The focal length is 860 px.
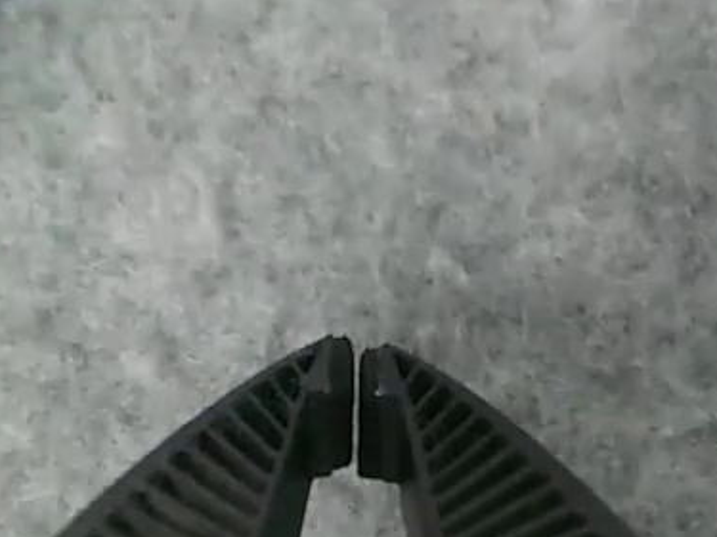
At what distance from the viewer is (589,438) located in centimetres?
13.3

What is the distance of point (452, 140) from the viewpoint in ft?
0.46

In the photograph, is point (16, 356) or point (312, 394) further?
point (16, 356)

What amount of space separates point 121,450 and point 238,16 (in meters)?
0.07

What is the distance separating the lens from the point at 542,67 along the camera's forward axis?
5.43 inches

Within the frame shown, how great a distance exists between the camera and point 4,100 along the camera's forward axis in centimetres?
14.7

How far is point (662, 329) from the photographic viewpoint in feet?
0.43

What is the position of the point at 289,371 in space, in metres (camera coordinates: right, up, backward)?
(-0.009, -0.014, -0.120)

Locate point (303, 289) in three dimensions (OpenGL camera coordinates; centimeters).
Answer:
(-0.9, -0.3, -14.0)

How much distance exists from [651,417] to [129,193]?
9.1 cm

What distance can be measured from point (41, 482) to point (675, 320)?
10.3 centimetres

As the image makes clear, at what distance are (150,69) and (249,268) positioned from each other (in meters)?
0.04

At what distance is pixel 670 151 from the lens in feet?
0.44

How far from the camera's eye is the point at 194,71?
0.474ft

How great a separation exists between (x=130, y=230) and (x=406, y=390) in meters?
0.06

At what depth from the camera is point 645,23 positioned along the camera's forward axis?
5.38 inches

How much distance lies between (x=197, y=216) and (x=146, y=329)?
2.0cm

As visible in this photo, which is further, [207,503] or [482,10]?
[482,10]

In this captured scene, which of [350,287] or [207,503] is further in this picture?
[350,287]

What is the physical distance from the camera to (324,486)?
13.7cm

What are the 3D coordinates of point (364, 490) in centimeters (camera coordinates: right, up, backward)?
(0.1, -3.4, -13.6)
